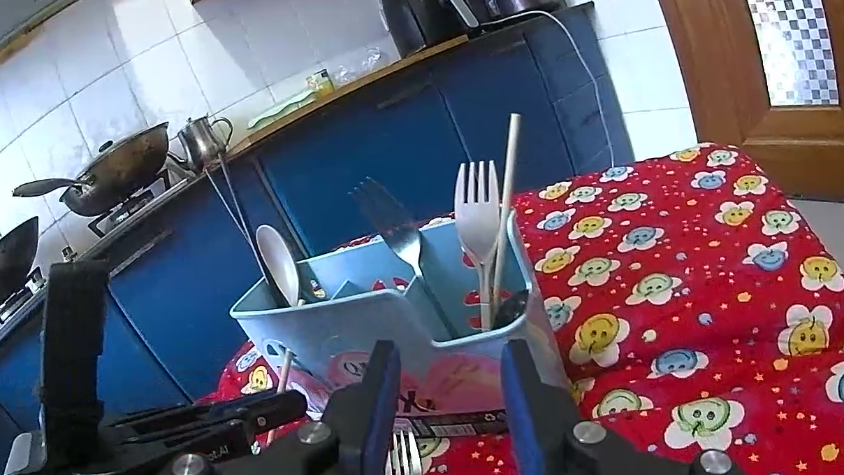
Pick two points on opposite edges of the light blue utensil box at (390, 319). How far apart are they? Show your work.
True span ≈ 11.3 cm
Endpoints: (366, 243), (421, 417)
Span in the image = sqrt((421 - 366)^2 + (417 - 243)^2) = 182 px
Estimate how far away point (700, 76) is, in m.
1.164
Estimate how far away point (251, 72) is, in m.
1.176
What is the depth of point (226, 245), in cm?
74.4
